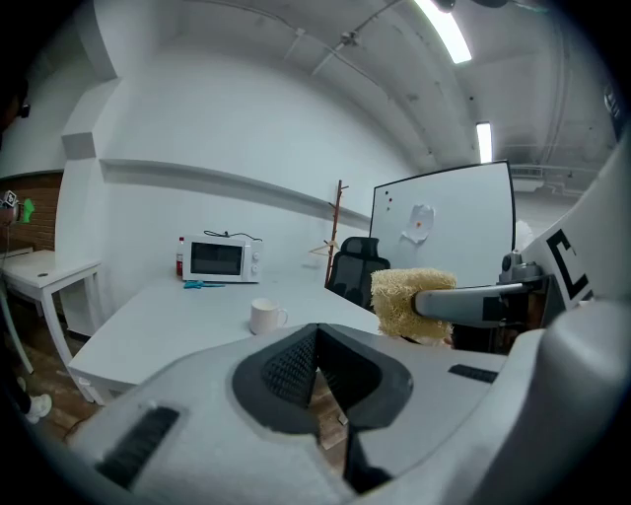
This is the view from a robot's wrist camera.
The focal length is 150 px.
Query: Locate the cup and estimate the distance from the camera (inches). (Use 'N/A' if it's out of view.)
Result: 263,317, 14.9 in
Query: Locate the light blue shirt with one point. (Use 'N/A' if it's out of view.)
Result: N/A
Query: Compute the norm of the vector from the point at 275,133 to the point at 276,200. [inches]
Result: 24.0 in
